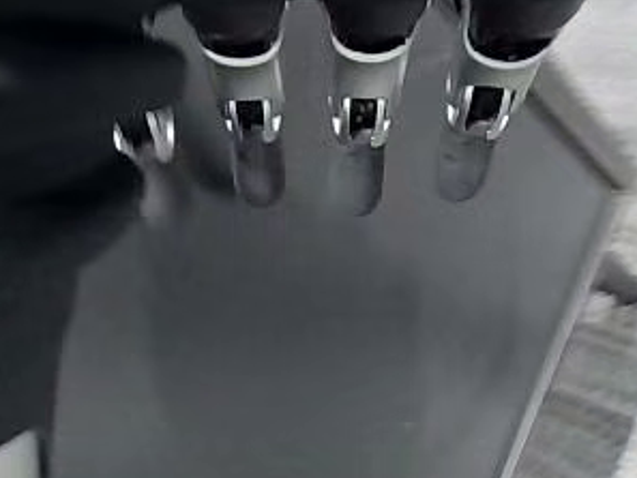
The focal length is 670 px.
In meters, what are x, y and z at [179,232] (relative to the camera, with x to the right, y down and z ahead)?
(-0.037, -0.001, 0.178)

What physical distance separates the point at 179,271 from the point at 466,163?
0.078 metres

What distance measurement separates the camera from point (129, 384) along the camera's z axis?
17.6 cm

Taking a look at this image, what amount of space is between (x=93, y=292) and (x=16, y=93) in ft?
0.371

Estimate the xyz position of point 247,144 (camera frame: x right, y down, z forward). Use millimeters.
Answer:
(-16, -21, 157)

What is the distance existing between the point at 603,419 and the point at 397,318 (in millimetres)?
407

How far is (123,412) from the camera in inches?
6.96

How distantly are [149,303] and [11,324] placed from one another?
11.1 cm

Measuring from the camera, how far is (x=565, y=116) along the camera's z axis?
316mm

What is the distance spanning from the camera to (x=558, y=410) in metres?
0.605

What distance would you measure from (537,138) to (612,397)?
0.367 m

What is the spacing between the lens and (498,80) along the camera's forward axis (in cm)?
14.1

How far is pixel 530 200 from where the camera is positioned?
1.025 ft

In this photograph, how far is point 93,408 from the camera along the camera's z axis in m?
0.169

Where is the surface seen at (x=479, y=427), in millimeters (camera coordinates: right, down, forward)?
(82, 96, 339)

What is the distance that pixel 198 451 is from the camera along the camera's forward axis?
19.9cm

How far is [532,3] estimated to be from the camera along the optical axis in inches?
3.87
